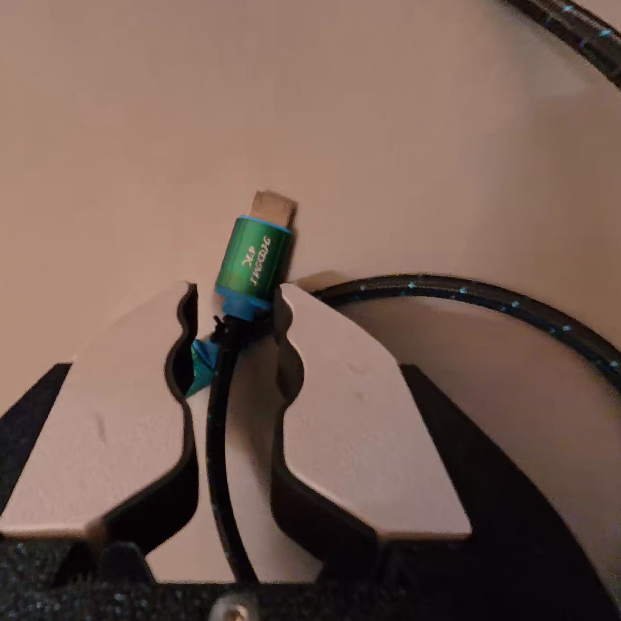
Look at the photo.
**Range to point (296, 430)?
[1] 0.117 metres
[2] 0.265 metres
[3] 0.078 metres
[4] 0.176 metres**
[3] 0.078 metres

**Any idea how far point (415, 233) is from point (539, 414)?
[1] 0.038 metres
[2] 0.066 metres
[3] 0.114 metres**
[2] 0.066 metres

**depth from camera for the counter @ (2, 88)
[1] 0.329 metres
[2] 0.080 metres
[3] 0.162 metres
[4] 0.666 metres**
[3] 0.162 metres

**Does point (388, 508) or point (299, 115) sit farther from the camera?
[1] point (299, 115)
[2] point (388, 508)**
[1] point (299, 115)

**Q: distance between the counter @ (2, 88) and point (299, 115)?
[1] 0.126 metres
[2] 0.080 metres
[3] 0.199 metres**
[1] 0.126 metres

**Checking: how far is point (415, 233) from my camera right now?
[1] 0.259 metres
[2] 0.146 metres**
[2] 0.146 metres

